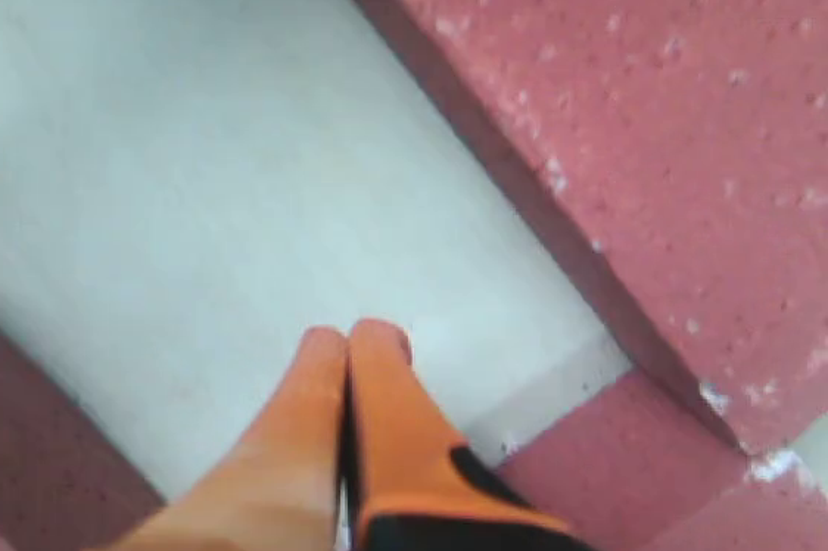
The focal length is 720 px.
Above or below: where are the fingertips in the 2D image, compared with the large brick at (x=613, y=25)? Below
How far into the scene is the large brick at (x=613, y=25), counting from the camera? ~119 millimetres
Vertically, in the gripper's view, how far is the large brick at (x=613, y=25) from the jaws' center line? Up: 55 millimetres
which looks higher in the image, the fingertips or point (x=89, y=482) The fingertips
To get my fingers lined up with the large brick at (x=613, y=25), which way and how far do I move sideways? Right: 43 millimetres
